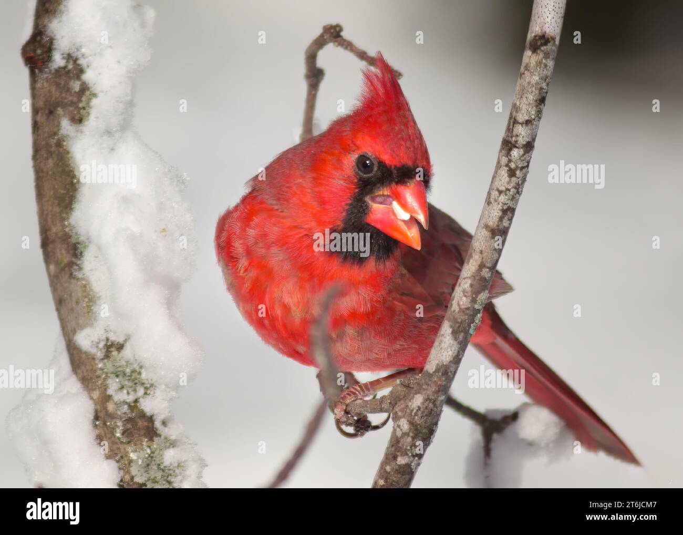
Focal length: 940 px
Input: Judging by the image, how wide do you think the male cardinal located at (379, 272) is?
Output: 8.2 centimetres
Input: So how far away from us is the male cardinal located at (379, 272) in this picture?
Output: 32.3 centimetres
